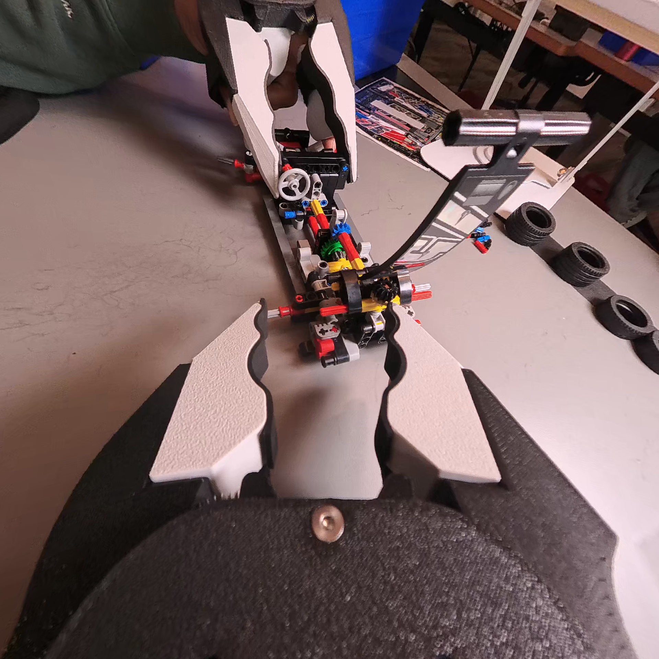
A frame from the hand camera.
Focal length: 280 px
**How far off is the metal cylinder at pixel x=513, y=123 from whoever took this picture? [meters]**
0.075 m

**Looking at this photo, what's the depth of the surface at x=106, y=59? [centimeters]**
23.7 cm

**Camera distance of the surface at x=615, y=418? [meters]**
0.211 m

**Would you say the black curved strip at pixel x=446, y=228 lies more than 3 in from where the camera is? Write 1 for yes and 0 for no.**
1

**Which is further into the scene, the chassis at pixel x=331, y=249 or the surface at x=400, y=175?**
The surface at x=400, y=175

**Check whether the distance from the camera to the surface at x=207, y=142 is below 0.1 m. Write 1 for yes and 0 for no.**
0

